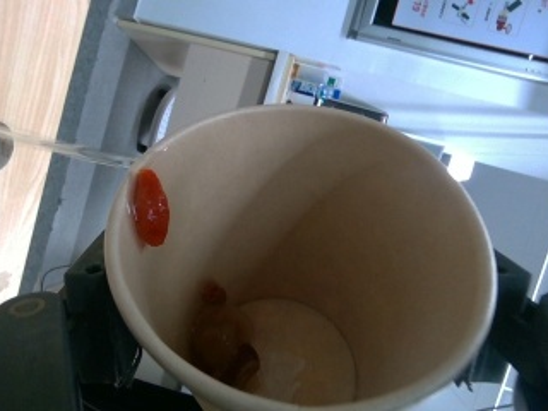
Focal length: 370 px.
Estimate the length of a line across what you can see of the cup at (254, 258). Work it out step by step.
True size ≈ 7.0 cm
Endpoints: (107, 258), (492, 258)
Size in pixels = 492 − 107 = 385 px
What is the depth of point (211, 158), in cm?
9.4
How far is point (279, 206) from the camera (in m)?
0.120
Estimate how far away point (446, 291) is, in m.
0.077
